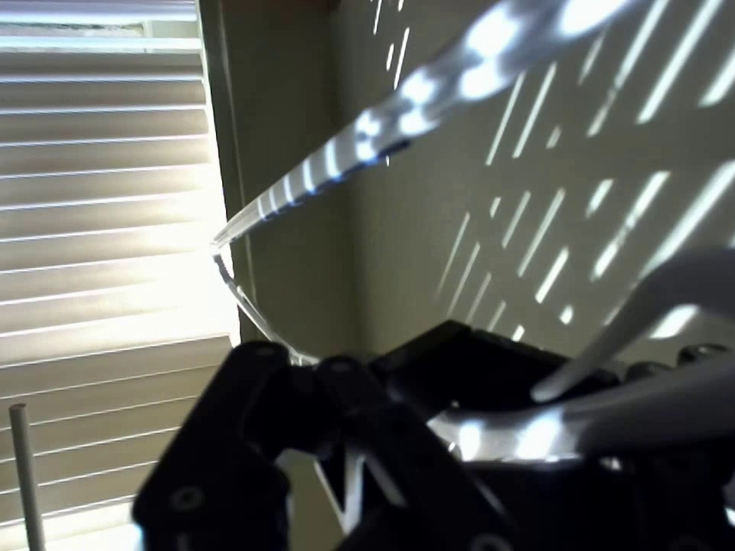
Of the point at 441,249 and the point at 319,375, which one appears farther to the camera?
the point at 441,249

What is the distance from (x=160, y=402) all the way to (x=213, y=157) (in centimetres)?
19.4

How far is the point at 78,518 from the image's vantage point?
393 millimetres

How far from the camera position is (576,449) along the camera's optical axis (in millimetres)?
92

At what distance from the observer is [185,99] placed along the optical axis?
0.437 meters

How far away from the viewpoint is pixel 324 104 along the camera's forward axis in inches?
17.42

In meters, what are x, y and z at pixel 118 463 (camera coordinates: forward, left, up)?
(0.404, 0.182, -0.138)

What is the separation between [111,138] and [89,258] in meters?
0.092

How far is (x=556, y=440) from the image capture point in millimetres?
96

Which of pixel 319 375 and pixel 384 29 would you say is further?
pixel 384 29

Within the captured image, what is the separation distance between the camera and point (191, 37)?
0.436 meters

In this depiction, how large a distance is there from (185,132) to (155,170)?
3.8 centimetres

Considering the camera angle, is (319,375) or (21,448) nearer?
(319,375)

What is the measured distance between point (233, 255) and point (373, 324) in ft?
0.401

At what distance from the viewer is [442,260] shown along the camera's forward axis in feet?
1.083

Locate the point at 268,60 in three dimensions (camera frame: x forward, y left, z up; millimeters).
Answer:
(428, 76, 164)

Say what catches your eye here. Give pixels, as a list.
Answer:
- window blinds (44,229)
- hanger (419,106)

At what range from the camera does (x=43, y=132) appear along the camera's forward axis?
39.9cm
